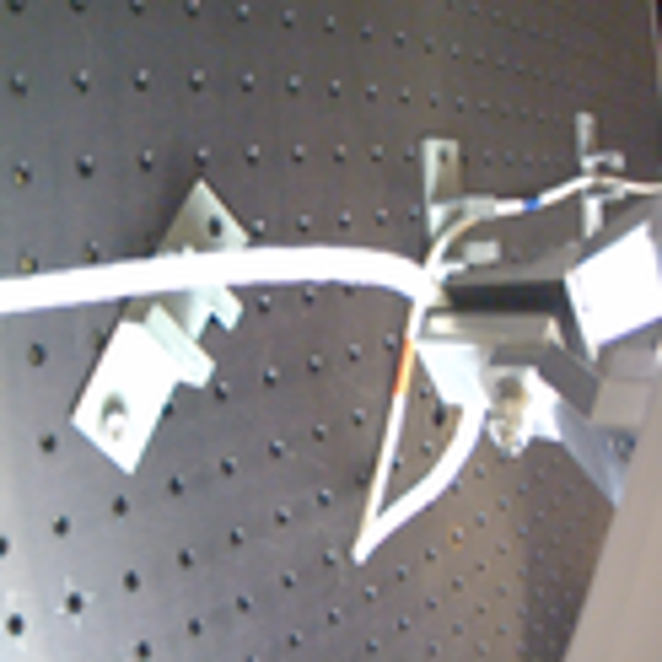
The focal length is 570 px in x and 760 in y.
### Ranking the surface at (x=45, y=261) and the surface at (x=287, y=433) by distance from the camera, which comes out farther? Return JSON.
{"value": "surface at (x=287, y=433)"}

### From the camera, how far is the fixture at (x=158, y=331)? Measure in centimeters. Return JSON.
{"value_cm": 18.8}

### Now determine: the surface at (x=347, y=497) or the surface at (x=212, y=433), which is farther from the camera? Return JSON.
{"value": "surface at (x=347, y=497)"}

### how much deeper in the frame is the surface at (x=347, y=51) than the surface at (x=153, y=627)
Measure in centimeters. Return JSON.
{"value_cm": 5.9}

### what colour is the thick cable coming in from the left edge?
White.

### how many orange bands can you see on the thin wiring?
There is one orange band.

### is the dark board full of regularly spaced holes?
Yes, it has rows of holes all over it.

